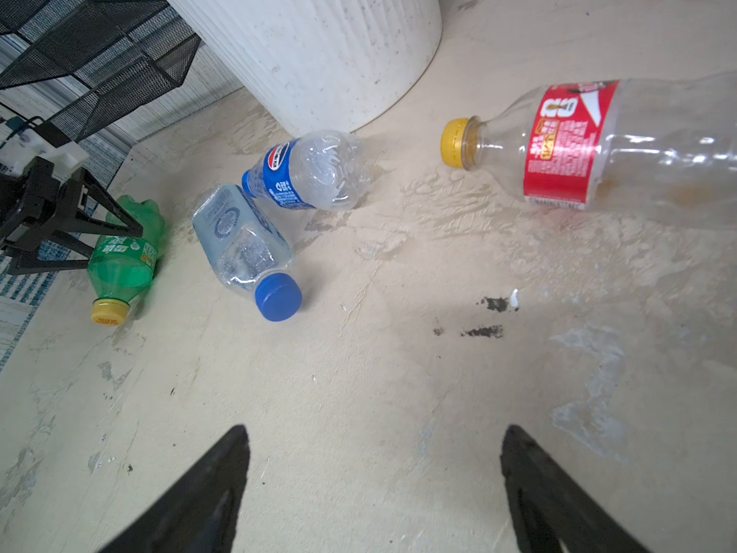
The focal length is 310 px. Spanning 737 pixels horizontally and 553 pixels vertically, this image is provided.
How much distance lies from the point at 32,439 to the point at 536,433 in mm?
535

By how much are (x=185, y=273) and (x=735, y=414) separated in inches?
17.47

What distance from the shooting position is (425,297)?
0.213m

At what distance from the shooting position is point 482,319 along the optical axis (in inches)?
7.44

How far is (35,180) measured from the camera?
0.290 meters

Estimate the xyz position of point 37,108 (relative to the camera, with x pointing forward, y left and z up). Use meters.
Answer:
(0.573, 0.599, 0.284)

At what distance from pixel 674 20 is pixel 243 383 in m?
0.405

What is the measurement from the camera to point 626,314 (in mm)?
156

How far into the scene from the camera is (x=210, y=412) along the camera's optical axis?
0.262 metres

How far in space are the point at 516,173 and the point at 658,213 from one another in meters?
0.073

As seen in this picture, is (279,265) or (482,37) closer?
(279,265)

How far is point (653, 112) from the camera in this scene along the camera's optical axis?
13.6 cm

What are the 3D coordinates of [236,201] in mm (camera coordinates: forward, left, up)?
(276, 116, 62)

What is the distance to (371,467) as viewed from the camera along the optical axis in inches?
7.26

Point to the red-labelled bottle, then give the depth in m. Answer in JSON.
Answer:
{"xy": [633, 148], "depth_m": 0.139}

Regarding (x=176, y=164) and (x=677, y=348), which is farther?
(x=176, y=164)

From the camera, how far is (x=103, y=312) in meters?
0.346

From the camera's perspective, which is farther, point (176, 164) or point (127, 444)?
point (176, 164)
